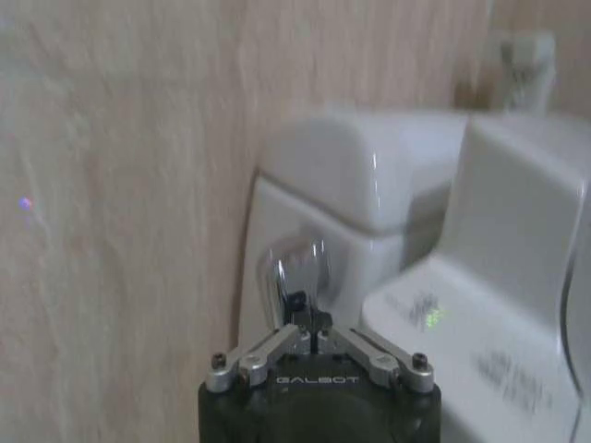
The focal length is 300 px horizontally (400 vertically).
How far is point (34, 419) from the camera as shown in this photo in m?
0.255

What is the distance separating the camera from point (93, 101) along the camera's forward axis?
241mm

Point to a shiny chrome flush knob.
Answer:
[297,268]

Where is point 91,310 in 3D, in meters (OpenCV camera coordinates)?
(-0.185, 0.057, 0.268)

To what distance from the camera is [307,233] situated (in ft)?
0.870

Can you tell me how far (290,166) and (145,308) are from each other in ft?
0.589

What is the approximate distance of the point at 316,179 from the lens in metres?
0.259

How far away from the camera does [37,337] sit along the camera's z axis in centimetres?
24.5

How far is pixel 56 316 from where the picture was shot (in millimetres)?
251

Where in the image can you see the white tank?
(369, 176)

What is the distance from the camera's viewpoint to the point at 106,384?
0.287 meters

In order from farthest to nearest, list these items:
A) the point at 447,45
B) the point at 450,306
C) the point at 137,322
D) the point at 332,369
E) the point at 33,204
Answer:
the point at 447,45, the point at 137,322, the point at 33,204, the point at 450,306, the point at 332,369

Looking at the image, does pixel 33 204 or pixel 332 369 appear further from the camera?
pixel 33 204

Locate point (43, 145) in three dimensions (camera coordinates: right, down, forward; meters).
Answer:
(-0.192, -0.046, 0.226)

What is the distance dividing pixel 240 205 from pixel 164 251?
3.52 inches

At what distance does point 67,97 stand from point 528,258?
330mm

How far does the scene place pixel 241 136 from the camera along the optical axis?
33.3 centimetres

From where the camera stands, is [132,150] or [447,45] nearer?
[132,150]

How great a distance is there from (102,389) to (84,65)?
21.9 centimetres
